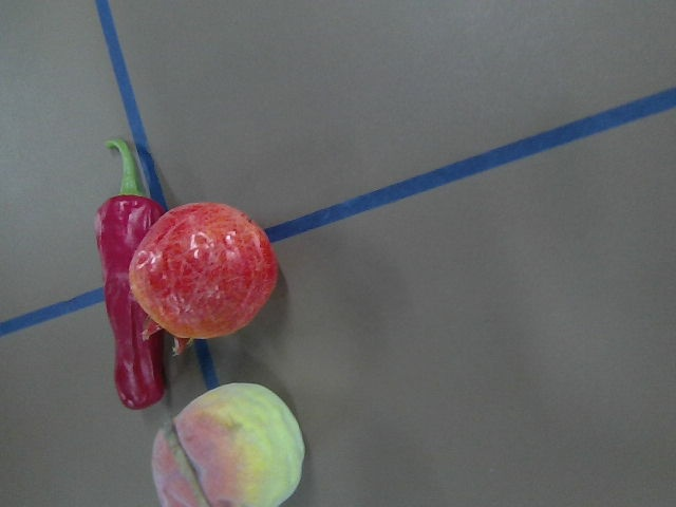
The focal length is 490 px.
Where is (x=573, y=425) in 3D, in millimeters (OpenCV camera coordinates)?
(127, 94, 264)

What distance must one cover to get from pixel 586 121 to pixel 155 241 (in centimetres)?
23.8

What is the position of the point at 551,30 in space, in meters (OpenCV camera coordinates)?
(0.116, -0.121, 0.264)

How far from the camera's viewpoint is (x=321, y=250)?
0.302 m

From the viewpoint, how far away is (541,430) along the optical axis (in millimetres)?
268

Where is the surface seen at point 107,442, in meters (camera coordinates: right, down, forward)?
(-0.168, 0.138, 0.353)

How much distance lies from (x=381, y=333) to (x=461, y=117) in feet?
0.438

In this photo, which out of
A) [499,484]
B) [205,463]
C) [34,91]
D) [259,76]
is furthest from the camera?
[34,91]

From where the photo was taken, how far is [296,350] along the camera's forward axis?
0.308 meters

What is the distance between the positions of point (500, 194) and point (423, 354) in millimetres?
101

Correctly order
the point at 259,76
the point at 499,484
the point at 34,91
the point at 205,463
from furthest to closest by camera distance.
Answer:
the point at 34,91
the point at 259,76
the point at 499,484
the point at 205,463

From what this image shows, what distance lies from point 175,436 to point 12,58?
0.316 meters

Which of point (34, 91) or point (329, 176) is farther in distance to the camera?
point (34, 91)

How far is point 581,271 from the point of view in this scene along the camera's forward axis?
26.1cm

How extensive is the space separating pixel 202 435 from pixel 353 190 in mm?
162

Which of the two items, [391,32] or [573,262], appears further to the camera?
[391,32]

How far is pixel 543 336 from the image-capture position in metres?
0.267

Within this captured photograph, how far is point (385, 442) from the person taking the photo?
29.3 cm

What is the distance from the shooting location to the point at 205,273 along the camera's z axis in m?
0.258

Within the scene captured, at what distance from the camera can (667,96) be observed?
0.249 meters

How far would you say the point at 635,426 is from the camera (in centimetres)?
25.5

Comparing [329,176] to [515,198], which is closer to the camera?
[515,198]

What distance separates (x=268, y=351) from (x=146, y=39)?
0.230m
